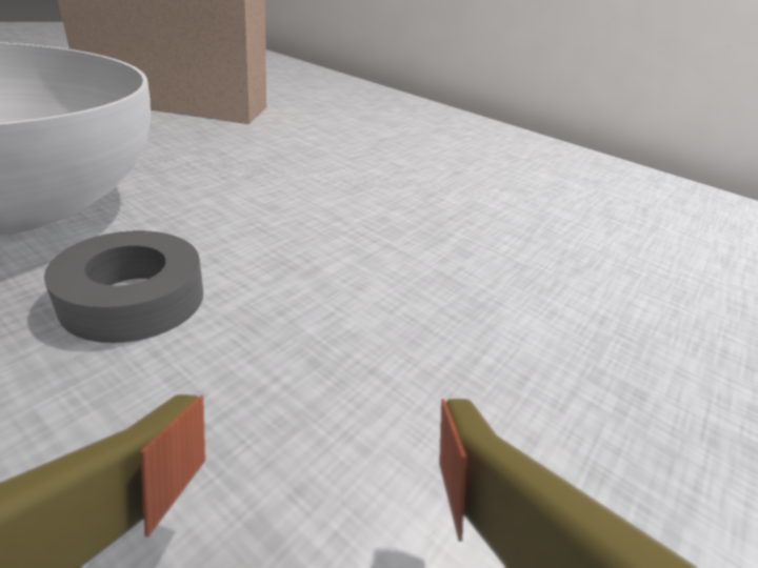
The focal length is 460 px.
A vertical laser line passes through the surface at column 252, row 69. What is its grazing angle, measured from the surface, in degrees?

approx. 0°

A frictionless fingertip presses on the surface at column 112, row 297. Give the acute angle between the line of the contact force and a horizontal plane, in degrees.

approx. 90°

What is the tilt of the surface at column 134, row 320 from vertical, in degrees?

approx. 0°

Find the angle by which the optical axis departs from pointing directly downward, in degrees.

approx. 55°

